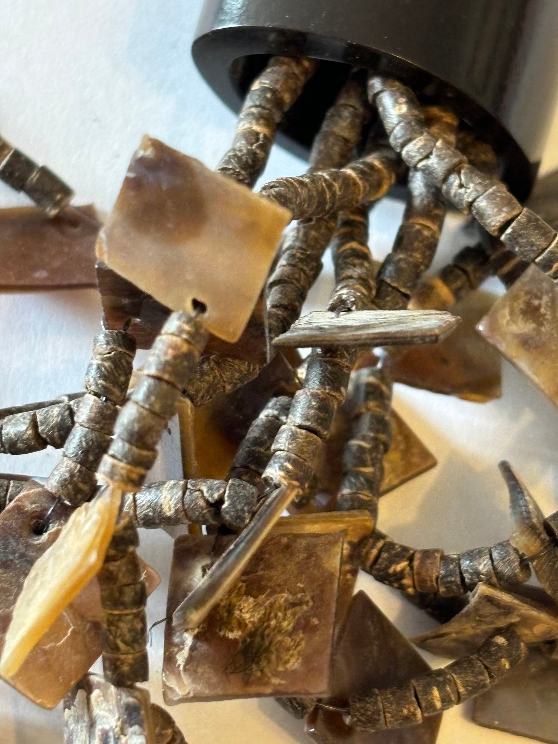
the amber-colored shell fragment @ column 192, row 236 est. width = 2.0 cm
